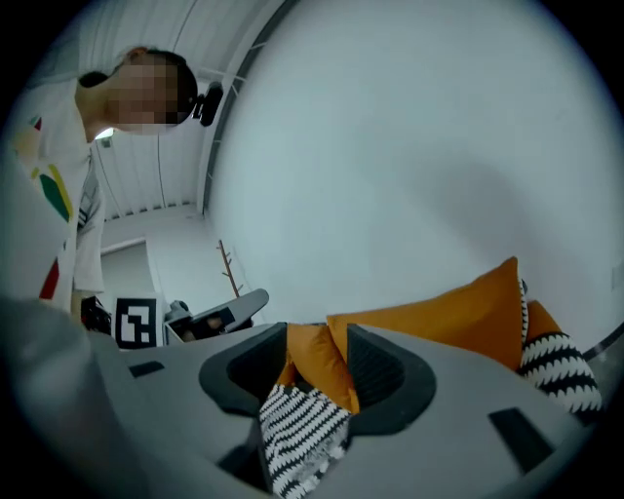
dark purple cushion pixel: Not in view.
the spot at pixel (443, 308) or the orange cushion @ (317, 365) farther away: The orange cushion @ (317, 365).
